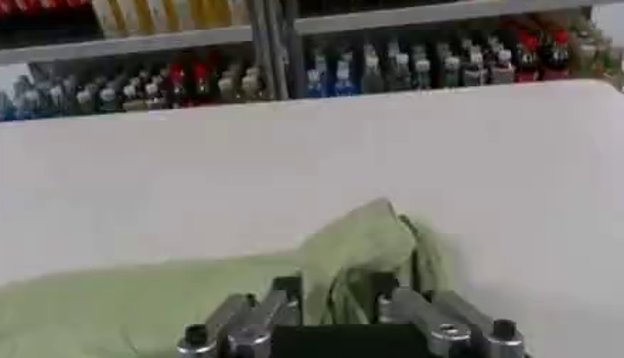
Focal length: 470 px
Looking at this photo, is pixel column 78, row 40 or pixel column 286, row 143 farther from where the picture was taken? Answer in a sentence.
Of the two, pixel column 78, row 40 and pixel column 286, row 143, the farther is pixel column 78, row 40.
Distance between pixel column 16, row 140 and pixel column 78, row 40 please
Answer in a sentence.
The vector from pixel column 16, row 140 to pixel column 78, row 40 has a length of 0.835 m.
Pixel column 187, row 13 or pixel column 16, row 140, which one's closer? Answer in a sentence.
Checking pixel column 16, row 140 against pixel column 187, row 13, the one with less depth is pixel column 16, row 140.
